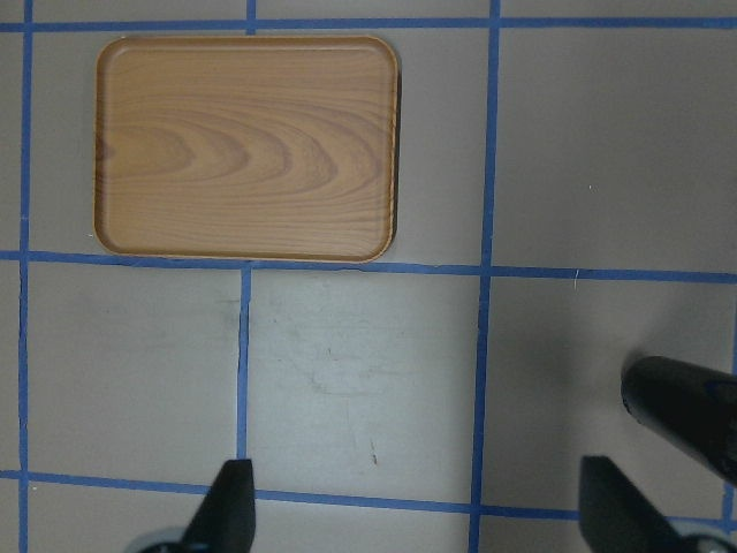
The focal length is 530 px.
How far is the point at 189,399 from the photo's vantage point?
0.555 m

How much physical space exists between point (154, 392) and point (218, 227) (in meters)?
0.186

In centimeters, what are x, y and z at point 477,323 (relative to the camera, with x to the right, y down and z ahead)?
(10.2, 4.7, 52.6)

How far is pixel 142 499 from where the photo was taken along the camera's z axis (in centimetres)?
56.4

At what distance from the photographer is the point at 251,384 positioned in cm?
54.9

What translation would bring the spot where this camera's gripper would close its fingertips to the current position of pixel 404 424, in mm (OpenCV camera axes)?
(19, 92, 376)

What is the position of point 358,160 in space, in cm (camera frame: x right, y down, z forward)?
(-1.5, -11.4, 52.8)

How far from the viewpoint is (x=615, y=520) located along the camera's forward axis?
124 millimetres

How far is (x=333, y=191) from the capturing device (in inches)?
20.94

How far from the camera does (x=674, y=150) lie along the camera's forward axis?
1.655 feet

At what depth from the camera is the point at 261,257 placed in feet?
1.775

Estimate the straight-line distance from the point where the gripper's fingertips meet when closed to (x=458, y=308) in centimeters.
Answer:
37.5

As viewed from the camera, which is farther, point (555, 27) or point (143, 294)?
point (143, 294)

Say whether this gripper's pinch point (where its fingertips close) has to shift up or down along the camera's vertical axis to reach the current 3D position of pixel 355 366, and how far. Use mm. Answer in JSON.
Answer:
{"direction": "down", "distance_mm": 34}

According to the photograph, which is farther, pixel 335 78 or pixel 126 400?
pixel 126 400

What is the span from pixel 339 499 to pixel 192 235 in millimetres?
309

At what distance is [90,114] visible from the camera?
0.552 m

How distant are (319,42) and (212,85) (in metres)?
0.117

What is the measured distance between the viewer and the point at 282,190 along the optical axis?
53.6cm

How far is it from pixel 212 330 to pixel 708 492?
516 mm

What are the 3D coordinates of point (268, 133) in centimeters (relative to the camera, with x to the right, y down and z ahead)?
(-10.5, -14.3, 53.5)

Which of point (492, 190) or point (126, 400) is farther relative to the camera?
point (126, 400)

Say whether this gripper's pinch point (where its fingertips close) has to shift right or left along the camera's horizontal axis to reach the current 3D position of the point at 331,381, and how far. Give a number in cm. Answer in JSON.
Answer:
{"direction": "left", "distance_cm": 5.5}

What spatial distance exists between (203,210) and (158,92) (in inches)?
5.05

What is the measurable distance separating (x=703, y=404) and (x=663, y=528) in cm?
31.8
